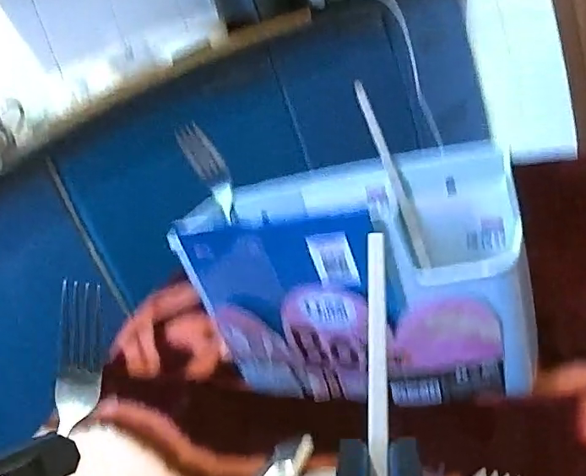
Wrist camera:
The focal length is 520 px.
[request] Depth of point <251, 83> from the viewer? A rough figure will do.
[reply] 96 cm
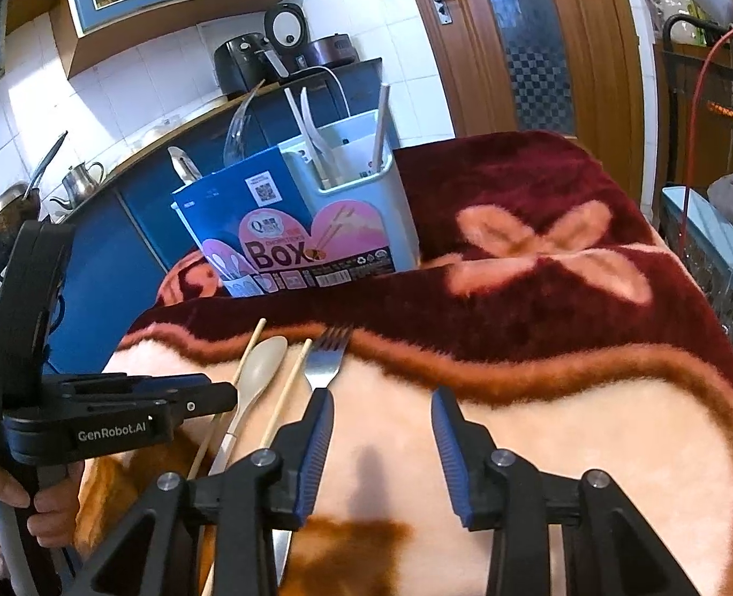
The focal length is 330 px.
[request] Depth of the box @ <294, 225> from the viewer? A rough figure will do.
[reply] 22 cm
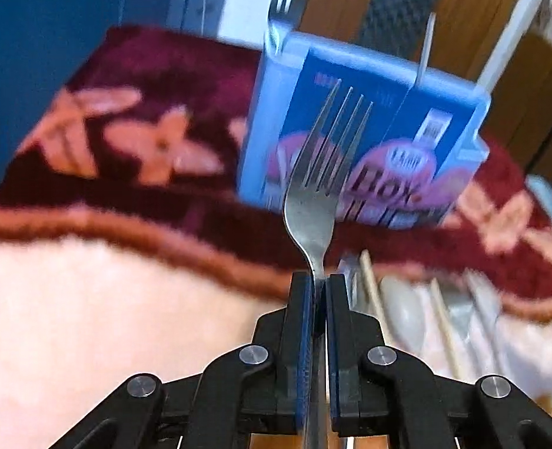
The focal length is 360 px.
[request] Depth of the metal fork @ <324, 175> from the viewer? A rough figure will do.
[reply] 14 cm
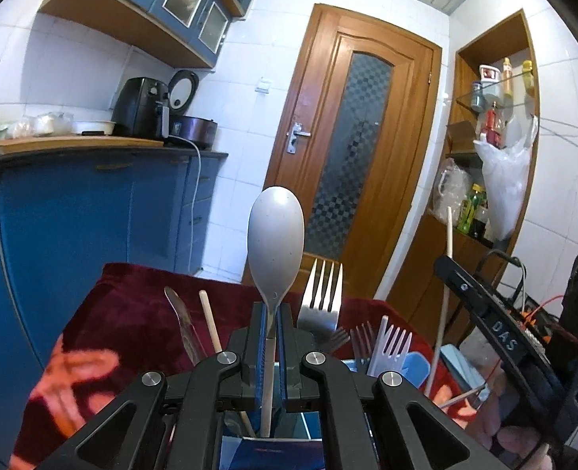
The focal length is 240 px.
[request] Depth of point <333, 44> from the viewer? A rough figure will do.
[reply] 111 cm
